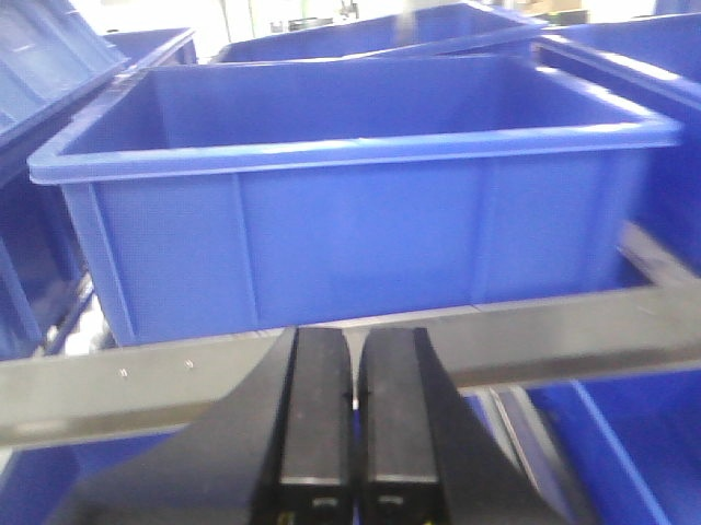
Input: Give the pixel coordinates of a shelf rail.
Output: (570, 340)
